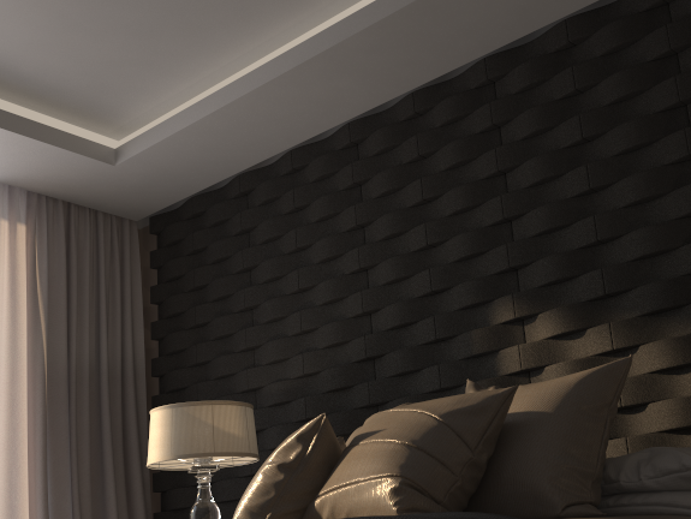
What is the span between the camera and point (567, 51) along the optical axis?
4031 mm

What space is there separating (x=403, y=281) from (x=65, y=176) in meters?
1.87

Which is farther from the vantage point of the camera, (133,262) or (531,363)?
(133,262)

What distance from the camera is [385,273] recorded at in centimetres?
452

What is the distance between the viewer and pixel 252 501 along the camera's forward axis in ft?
10.5

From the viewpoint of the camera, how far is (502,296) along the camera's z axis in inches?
160

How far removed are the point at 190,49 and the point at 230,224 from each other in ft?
3.84

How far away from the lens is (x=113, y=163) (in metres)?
5.18

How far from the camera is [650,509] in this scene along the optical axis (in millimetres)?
2968

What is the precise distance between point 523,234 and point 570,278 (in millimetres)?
293

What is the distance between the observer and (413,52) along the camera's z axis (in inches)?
166

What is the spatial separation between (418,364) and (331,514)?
1.34 metres

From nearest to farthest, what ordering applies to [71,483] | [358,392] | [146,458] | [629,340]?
1. [629,340]
2. [358,392]
3. [71,483]
4. [146,458]

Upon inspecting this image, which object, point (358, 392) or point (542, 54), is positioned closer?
point (542, 54)

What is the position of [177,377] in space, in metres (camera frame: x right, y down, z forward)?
(-0.86, 0.61, 5.49)

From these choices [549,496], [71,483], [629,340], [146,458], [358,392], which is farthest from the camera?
[146,458]

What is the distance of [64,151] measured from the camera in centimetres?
497

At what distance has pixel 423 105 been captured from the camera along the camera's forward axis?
451cm

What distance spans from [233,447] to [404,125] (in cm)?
155

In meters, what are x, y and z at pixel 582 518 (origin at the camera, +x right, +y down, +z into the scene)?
(0.61, 0.66, 2.69)

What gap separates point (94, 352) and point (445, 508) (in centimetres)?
313

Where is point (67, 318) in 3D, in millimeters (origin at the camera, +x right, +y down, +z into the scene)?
(-1418, 303, 5475)

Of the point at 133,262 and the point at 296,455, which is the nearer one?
the point at 296,455
